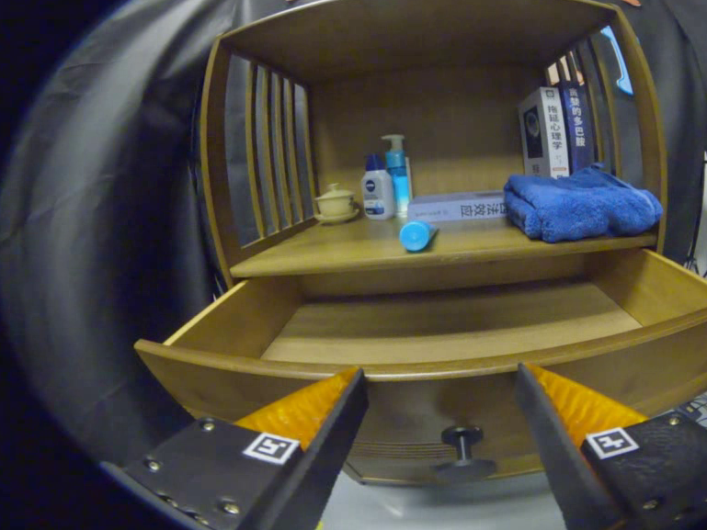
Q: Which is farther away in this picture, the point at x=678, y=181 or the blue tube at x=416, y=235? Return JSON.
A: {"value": "point at x=678, y=181"}
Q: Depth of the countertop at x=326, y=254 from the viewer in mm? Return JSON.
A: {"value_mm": 365}
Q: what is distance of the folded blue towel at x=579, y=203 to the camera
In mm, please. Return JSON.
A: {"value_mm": 231}
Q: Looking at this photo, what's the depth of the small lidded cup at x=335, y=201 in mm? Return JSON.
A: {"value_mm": 556}
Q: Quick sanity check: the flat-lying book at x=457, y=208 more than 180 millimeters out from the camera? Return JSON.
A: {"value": true}
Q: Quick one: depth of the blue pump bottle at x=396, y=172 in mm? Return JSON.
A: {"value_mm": 530}
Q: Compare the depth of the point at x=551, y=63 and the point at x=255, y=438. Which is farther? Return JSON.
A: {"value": "point at x=551, y=63"}
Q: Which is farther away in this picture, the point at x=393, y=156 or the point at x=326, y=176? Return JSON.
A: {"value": "point at x=326, y=176"}
